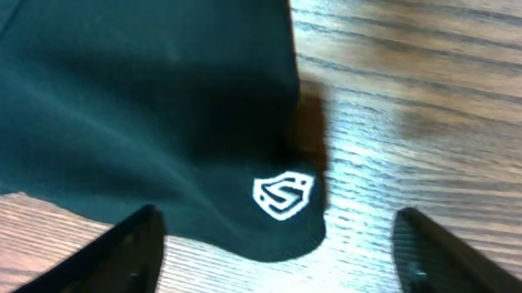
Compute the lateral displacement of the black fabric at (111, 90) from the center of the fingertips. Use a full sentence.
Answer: The horizontal offset in the image from the tool tip to the black fabric at (111, 90) is 5.7 cm left.
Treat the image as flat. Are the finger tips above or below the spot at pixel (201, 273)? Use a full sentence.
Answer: The finger tips appear above the spot at pixel (201, 273) in the image.
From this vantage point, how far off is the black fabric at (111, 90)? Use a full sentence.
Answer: Seen from the camera, the black fabric at (111, 90) lies at a depth of 12.3 cm.
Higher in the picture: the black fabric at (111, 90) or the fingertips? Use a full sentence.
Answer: In the picture, the black fabric at (111, 90) appears higher than the fingertips.
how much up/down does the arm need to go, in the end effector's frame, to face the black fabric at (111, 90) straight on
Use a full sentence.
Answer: In the gripper frame, the vertical correction needed to align with the black fabric at (111, 90) is 2.1 cm up.
